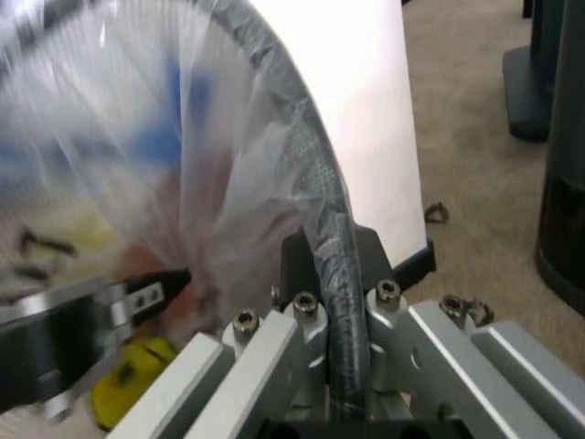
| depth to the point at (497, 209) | 66.5cm |
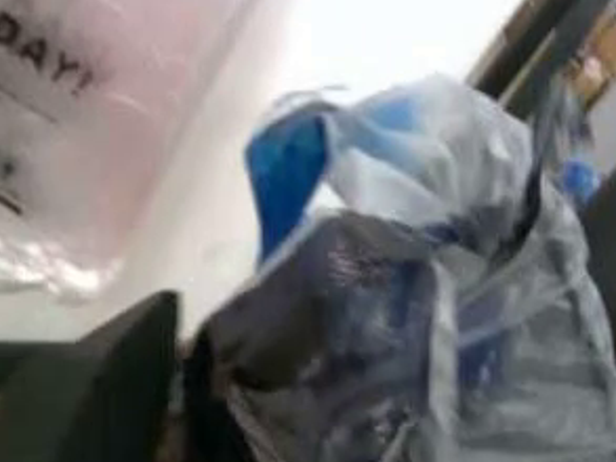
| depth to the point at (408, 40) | 60.8cm |
